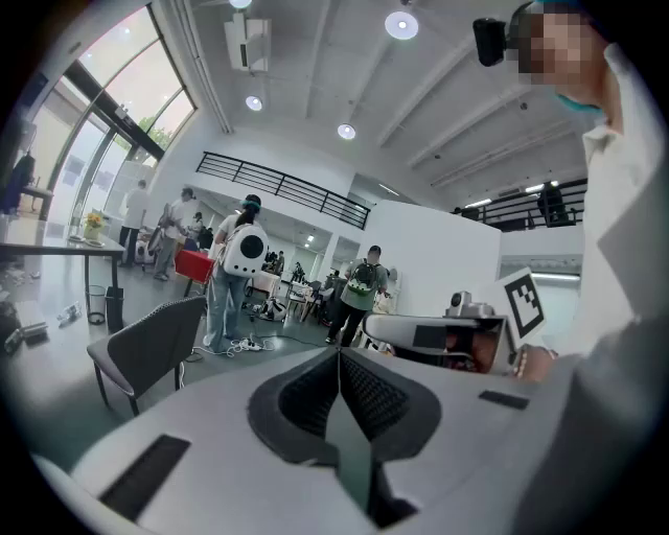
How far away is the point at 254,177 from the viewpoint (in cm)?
439.9

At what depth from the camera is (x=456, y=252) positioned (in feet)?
6.209

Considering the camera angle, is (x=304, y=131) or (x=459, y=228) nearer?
(x=459, y=228)

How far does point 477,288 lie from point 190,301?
7.984 feet

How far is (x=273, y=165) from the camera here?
457.7cm

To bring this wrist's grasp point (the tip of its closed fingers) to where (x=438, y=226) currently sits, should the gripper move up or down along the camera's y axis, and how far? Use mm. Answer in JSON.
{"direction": "up", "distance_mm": 760}

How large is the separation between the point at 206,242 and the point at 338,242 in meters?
4.267

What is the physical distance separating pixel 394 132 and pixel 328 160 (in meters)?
2.586

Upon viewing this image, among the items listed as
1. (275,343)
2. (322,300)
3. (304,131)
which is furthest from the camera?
(304,131)

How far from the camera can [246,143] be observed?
4281 millimetres

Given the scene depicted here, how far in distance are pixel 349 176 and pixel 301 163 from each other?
179.0cm

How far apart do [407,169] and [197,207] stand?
8.523m

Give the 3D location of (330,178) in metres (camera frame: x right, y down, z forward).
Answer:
(-0.206, -3.201, 5.137)

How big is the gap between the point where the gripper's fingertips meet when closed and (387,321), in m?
0.048

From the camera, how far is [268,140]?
14.715 ft

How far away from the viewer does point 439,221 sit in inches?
92.02

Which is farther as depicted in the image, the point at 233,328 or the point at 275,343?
the point at 275,343

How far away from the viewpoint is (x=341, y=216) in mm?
5332

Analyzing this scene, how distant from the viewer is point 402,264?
112.16 inches

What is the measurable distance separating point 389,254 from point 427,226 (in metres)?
1.058

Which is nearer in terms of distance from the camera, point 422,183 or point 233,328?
point 233,328

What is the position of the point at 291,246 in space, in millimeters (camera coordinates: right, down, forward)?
(-2323, -1137, 7828)

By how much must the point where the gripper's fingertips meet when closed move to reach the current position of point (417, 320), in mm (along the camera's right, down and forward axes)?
(64, -7, 18)

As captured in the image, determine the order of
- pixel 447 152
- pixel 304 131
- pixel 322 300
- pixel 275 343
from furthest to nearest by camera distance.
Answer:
pixel 304 131
pixel 447 152
pixel 322 300
pixel 275 343

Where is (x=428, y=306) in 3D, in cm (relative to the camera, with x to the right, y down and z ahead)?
(129.5, 54.6, 202.5)

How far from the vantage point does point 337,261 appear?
25.755ft

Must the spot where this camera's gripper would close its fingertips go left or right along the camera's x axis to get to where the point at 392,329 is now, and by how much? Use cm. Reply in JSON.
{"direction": "right", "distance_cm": 4.3}
